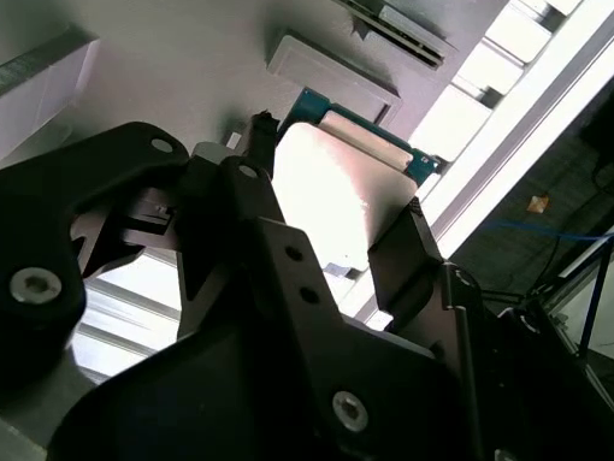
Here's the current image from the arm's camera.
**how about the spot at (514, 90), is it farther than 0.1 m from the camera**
Yes.

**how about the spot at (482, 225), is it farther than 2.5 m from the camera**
No.

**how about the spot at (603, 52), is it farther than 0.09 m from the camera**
Yes.

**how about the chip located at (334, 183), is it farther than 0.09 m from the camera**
Yes.

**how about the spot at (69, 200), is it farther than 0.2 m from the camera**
No.

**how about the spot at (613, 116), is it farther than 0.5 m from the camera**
Yes.

